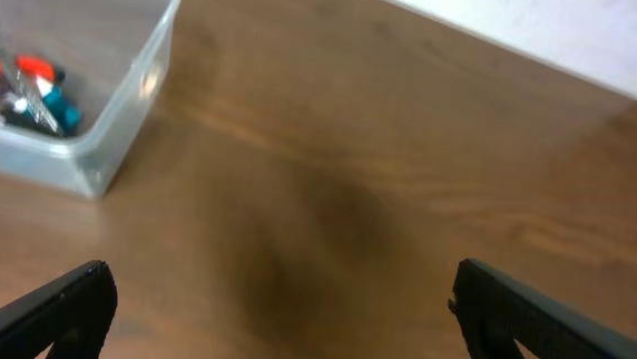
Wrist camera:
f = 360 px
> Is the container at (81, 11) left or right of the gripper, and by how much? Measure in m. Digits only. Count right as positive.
-0.213
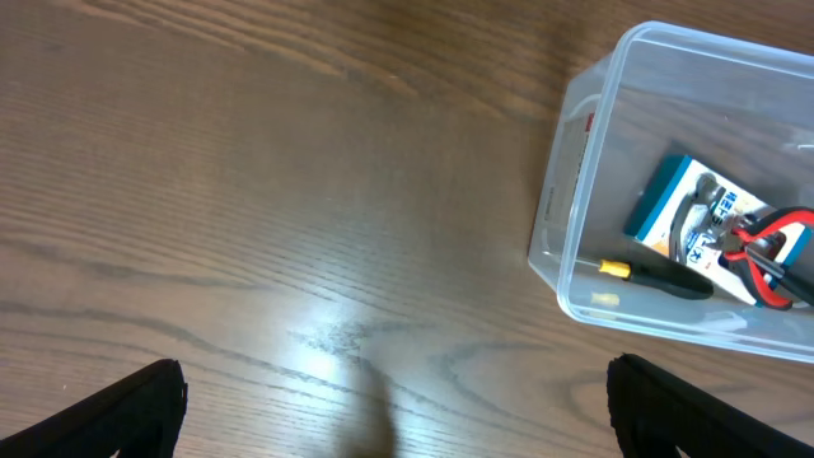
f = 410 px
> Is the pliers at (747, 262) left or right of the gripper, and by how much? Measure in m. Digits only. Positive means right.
+0.265
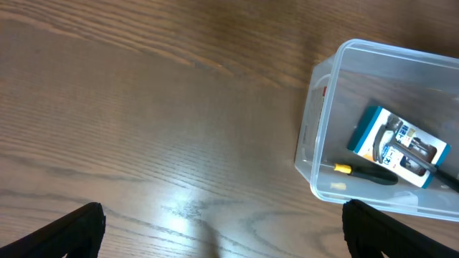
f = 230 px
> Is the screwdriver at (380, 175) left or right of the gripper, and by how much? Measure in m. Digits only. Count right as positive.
+0.233
